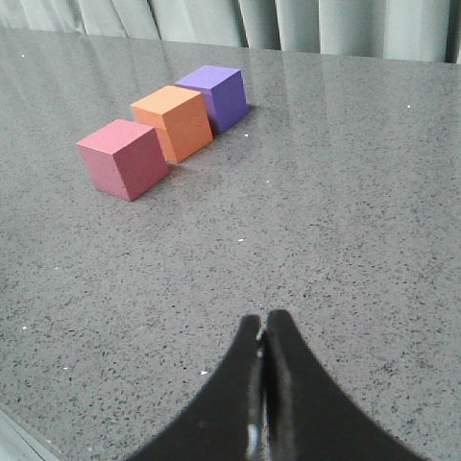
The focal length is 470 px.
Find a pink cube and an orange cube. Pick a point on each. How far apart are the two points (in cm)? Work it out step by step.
Pink cube: pixel (123, 157), depth ~ 47.6 cm
Orange cube: pixel (174, 109), depth ~ 52.3 cm
Offset in the image plane ~ 7.3 cm
Depth offset = 52.3 - 47.6 = 4.7 cm
Total distance = sqrt(offset in the image plane**2 + depth offset**2) = sqrt(7.3**2 + 4.7**2) = 8.7 cm
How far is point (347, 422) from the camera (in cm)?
7.0
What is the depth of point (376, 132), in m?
0.54
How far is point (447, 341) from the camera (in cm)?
31.0
